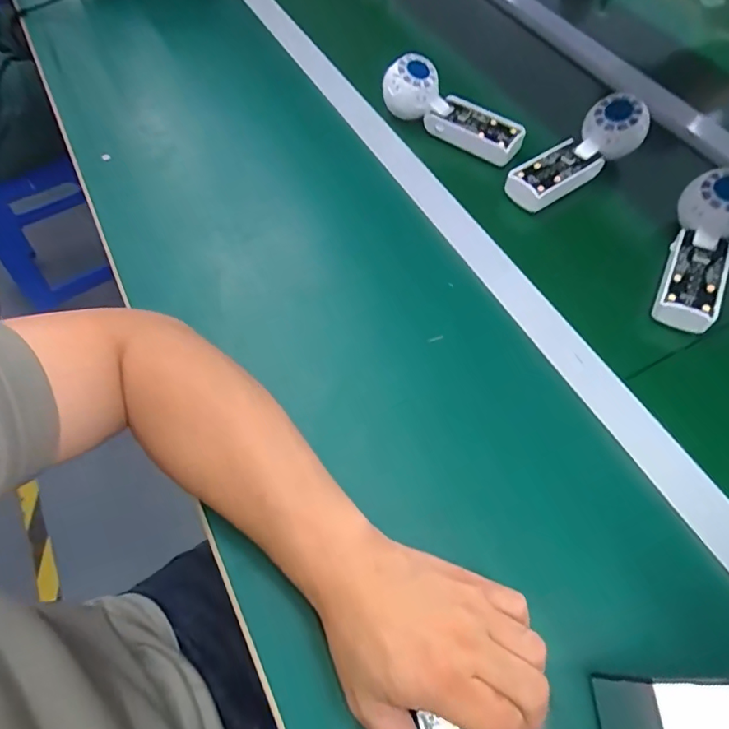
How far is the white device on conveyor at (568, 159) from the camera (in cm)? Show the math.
Endpoints: (515, 204), (643, 103)
True size ≈ 17.1 cm
Apparent size = √((643 − 515)² + (204 − 103)²) = 163 px
Focal length ≈ 490 px
Distance = focal length × true size ÷ apparent size = 490 × 17.1 ÷ 163 = 51.4 cm
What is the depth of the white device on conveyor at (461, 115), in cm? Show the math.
Endpoints: (386, 70), (511, 158)
True size ≈ 17.4 cm
Apparent size = √((511 − 386)² + (158 − 70)²) = 153 px
Distance = focal length × true size ÷ apparent size = 490 × 17.4 ÷ 153 = 55.7 cm
